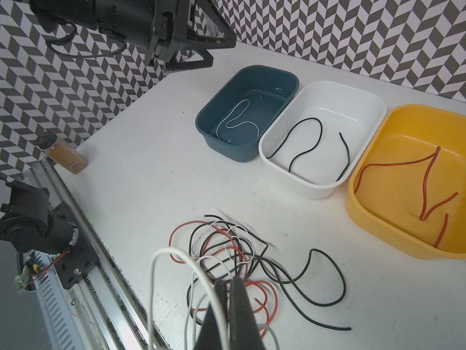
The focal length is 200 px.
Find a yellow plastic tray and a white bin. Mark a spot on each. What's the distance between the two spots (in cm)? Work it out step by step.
Yellow plastic tray: pixel (384, 207), depth ~ 35.3 cm
White bin: pixel (350, 111), depth ~ 46.1 cm
Offset across the image ~ 19.1 cm
Depth offset = 46.1 - 35.3 = 10.8 cm
Distance = sqrt(offset across the image**2 + depth offset**2) = sqrt(19.1**2 + 10.8**2) = 21.9 cm
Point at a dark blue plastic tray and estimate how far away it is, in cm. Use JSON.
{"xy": [263, 85], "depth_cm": 56.7}
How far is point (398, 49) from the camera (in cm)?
45.3
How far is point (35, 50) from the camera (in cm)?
49.5
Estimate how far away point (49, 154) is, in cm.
47.3
